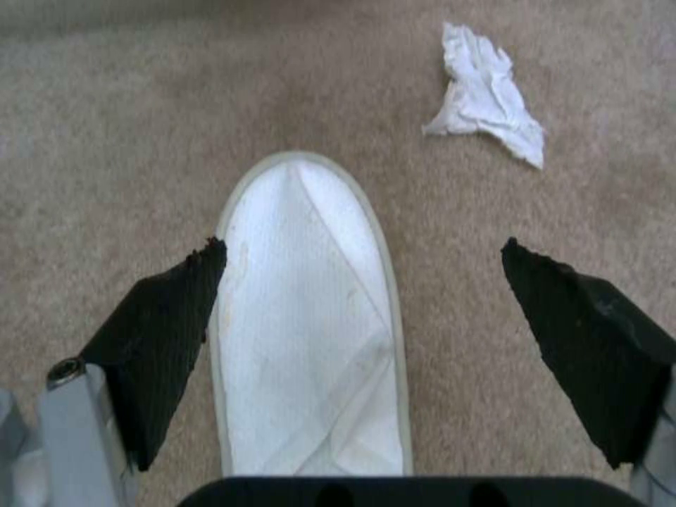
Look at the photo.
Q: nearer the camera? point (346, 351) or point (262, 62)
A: In the depth comparison of point (346, 351) and point (262, 62), the closer one is point (346, 351).
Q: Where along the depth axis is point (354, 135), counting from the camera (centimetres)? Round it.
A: From the viewpoint of this photo, point (354, 135) is 28 cm away.
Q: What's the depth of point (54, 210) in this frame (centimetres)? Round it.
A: Point (54, 210) is at a depth of 25 cm.
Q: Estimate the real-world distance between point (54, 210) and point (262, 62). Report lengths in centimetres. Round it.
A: The segment joining point (54, 210) and point (262, 62) has a length of 19 cm.
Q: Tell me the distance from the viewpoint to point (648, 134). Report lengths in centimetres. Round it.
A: The range from the camera to point (648, 134) is 29 cm.
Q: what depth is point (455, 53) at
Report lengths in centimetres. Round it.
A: Point (455, 53) has a depth from the camera of 30 cm.
